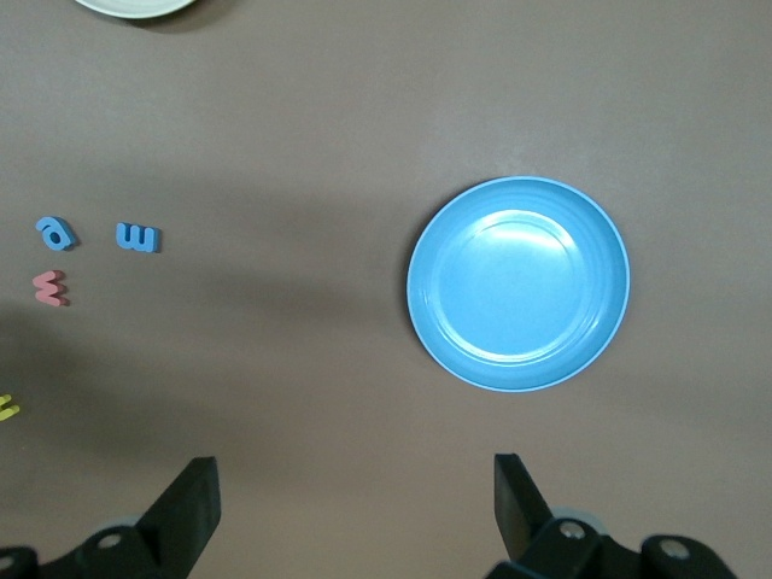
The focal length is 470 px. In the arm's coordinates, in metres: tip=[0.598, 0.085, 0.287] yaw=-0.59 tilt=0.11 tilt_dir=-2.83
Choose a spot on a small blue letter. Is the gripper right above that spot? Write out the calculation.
Small blue letter: at (60, 238)
Going straight down, the gripper lands at: (394, 293)
Error right in the image ~ -0.324 m
Error up in the image ~ 0.056 m
Image right, in the arm's axes = (cos(yaw), sin(yaw)) = (cos(-0.59), sin(-0.59)) = (0.831, -0.556)
Image up, in the arm's axes = (-sin(yaw), cos(yaw)) = (0.556, 0.831)
Move = error right * image right + error up * image up = -0.324 * (0.831, -0.556) + 0.056 * (0.556, 0.831) = (-0.238, 0.227) m
Goal = tip + move = (0.598, 0.085) + (-0.238, 0.227) = (0.360, 0.312) m
Length of the move = sqrt((-0.238)**2 + 0.227**2) = 0.329 m
Lined up (within 0.02 m)? 0.329 >= 0.02, so no
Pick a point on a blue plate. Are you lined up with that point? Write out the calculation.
Blue plate: at (519, 274)
Going straight down, the gripper lands at: (394, 293)
Error right in the image ~ 0.116 m
Error up in the image ~ 0.019 m
Image right, in the arm's axes = (cos(yaw), sin(yaw)) = (cos(-0.59), sin(-0.59)) = (0.831, -0.556)
Image up, in the arm's axes = (-sin(yaw), cos(yaw)) = (0.556, 0.831)
Move = error right * image right + error up * image up = 0.116 * (0.831, -0.556) + 0.019 * (0.556, 0.831) = (0.107, -0.049) m
Goal = tip + move = (0.598, 0.085) + (0.107, -0.049) = (0.705, 0.036) m
Length of the move = sqrt(0.107**2 + (-0.049)**2) = 0.118 m
Lined up (within 0.02 m)? 0.118 >= 0.02, so no
